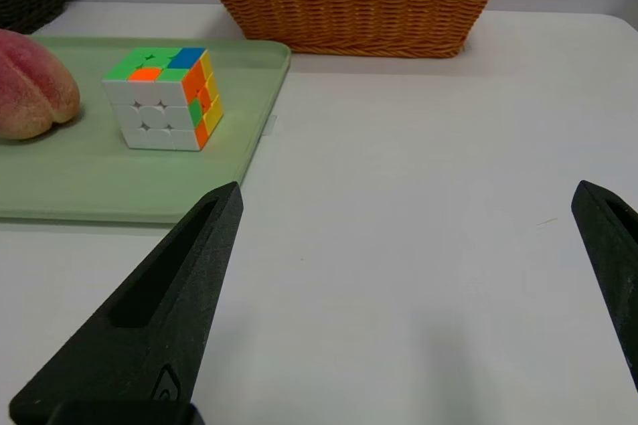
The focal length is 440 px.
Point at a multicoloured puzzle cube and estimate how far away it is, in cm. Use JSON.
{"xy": [161, 81], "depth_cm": 28.2}
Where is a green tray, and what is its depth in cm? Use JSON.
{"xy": [68, 175], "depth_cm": 29.7}
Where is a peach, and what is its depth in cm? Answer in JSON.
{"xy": [12, 88], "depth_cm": 29.3}
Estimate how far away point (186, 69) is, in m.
0.293
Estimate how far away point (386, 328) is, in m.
0.213
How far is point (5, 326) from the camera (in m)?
0.211
